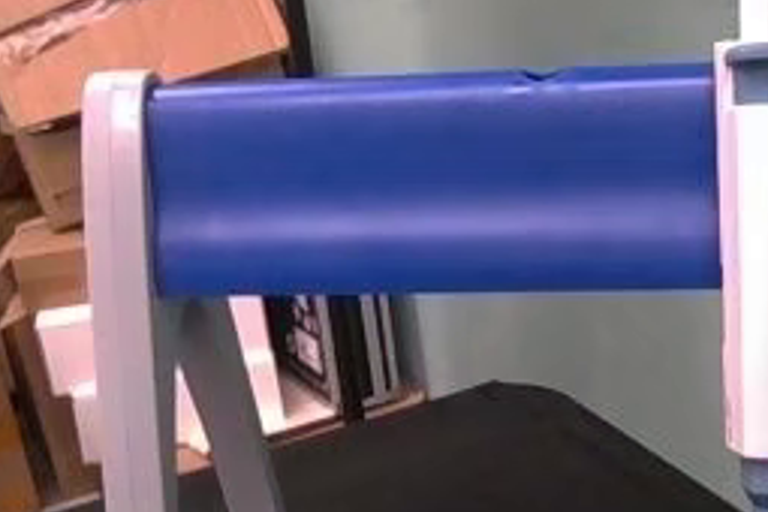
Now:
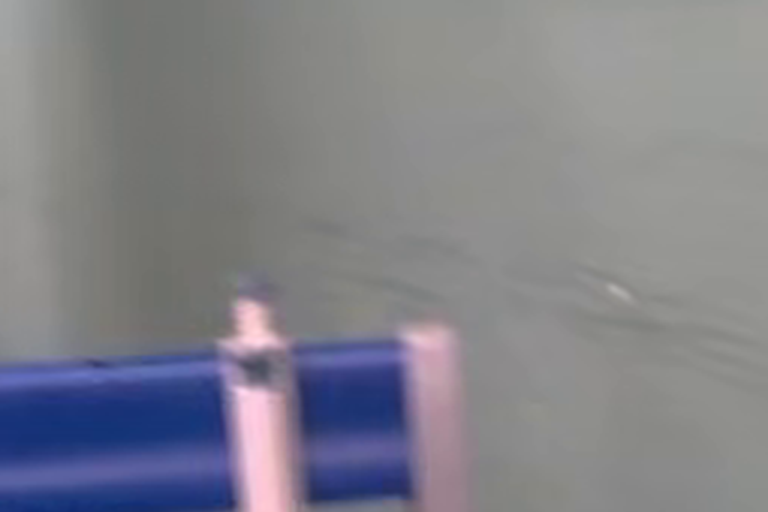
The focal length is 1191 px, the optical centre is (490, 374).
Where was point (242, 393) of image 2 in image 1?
[744, 112]
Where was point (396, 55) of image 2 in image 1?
out of view
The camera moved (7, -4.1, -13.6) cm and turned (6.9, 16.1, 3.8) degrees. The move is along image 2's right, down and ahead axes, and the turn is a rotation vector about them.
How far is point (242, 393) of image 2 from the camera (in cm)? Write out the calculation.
In image 1: (744, 112)
Lens distortion: small
Corrected for the turn = (744, 112) rotated by (-6.9, -16.1, -3.8) degrees = (391, 259)
Disparity in x = 391 − 242 = 149 px
Pixels from centre = 391 − 490 = -99 px
Depth = (focal length × move right − pixels from centre × move ahead) ÷ disparity = (1191 × 7 − (-99) × (-13.6)) ÷ 149 = (8337 − 1346.4) ÷ 149 = 6990.6 ÷ 149 = 46.9 cm
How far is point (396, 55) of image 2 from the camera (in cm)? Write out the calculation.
In image 1: out of view, so can't triangulate
Depth ≈ 97.3 cm
